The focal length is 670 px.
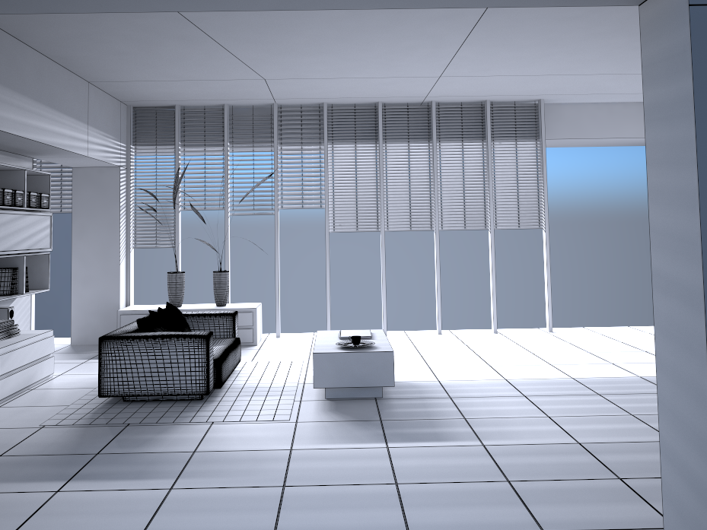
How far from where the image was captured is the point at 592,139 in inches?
362

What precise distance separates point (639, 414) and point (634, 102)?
5.54m

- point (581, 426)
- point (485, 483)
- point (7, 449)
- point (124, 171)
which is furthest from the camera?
point (124, 171)

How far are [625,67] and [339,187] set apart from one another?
3.76 m

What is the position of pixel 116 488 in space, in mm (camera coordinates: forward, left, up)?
(3746, 1276, -1192)

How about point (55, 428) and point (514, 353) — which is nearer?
point (55, 428)

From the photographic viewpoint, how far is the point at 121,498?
11.8 ft

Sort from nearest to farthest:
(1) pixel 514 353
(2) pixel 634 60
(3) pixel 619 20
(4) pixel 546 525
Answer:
(4) pixel 546 525 < (3) pixel 619 20 < (2) pixel 634 60 < (1) pixel 514 353

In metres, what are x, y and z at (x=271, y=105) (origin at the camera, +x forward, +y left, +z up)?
(8.76, 1.10, 2.13)

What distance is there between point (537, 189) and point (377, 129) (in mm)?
2278

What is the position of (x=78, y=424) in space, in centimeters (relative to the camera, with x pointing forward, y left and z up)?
(495, 198, -114)

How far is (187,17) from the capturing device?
5.05 meters

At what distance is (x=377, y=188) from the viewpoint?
348 inches

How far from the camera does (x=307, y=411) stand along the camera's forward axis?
523cm

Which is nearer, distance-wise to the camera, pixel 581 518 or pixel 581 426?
pixel 581 518

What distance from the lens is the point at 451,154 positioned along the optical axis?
8.84 meters

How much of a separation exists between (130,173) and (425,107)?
13.1 feet

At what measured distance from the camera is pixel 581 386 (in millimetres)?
5898

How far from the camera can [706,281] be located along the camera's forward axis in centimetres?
261

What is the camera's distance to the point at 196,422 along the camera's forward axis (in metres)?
4.98

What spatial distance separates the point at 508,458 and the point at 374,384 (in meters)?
1.58

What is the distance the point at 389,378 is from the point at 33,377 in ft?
10.6
